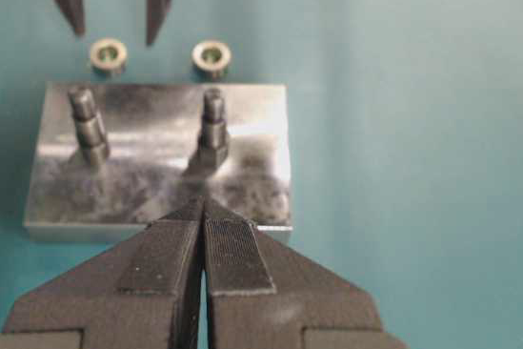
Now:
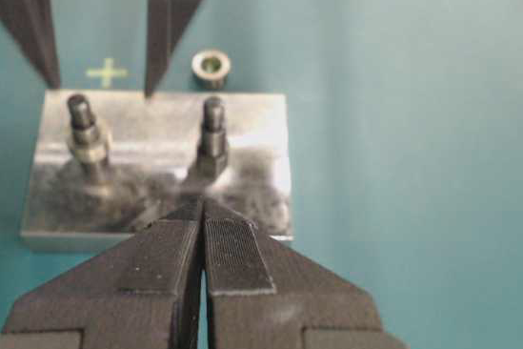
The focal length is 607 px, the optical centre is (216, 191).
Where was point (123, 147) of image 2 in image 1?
[124, 138]
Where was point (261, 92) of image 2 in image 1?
[261, 83]
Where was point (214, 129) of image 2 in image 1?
[215, 120]
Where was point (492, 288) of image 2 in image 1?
[489, 277]
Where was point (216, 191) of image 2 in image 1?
[217, 182]
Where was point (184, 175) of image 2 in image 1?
[185, 166]
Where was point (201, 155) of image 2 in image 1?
[202, 147]
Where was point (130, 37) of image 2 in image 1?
[131, 28]
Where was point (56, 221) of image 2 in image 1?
[59, 212]
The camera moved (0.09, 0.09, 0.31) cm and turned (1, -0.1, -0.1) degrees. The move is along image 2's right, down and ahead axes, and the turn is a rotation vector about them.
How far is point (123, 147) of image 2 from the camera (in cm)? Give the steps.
Match in image 1: (124, 138)
Lens distortion: small
Without the rotation = (124, 138) rotated by (-1, 0.1, 0.1) degrees = (125, 149)
Disparity in x = 125 − 123 = 2 px, too small to triangulate
Estimated depth ≈ 34.9 cm
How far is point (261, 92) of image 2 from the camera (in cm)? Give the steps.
Match in image 1: (261, 83)
Lens distortion: small
Without the rotation = (261, 83) rotated by (-1, 0.1, 0.1) degrees = (262, 94)
Disparity in y = 94 − 92 = 2 px, too small to triangulate
Estimated depth ≈ 39.7 cm
